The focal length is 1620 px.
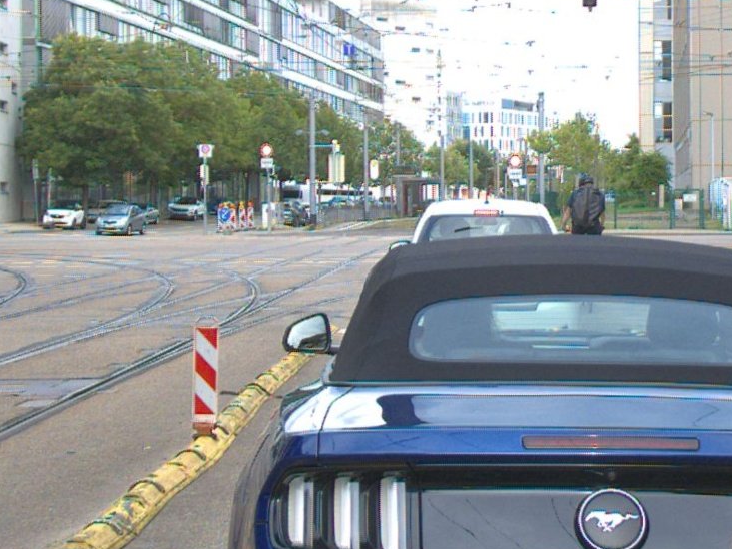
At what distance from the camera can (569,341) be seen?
20.8 ft

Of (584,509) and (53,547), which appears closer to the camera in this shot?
(584,509)

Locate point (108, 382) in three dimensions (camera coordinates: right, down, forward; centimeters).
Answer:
(-214, 85, 1392)

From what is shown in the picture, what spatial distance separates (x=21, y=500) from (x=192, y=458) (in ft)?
3.78

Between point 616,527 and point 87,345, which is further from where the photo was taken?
point 87,345

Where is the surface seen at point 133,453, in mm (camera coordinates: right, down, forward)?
(-1383, 1023, 10000)

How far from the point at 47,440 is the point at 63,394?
98.3 inches

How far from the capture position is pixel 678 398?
393 centimetres

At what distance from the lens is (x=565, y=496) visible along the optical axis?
3.55m

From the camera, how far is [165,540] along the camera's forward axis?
7.55m

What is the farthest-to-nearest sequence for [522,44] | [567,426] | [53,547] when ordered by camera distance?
[522,44] → [53,547] → [567,426]

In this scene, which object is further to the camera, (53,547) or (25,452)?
(25,452)

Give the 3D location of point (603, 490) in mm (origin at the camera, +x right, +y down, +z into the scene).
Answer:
(523, 452, 3541)

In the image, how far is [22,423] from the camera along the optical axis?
11605mm

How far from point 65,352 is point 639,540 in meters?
13.8

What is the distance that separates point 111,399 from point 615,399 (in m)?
9.17

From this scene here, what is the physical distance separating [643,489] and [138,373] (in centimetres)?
1152

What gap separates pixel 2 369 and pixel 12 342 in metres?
2.68

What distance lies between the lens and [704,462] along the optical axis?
354 cm

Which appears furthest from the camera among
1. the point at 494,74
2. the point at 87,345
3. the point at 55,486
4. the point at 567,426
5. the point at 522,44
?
the point at 494,74

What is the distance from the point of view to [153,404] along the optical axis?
40.6 feet

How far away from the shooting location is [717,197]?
78.3 metres

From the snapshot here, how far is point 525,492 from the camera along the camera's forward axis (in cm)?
360
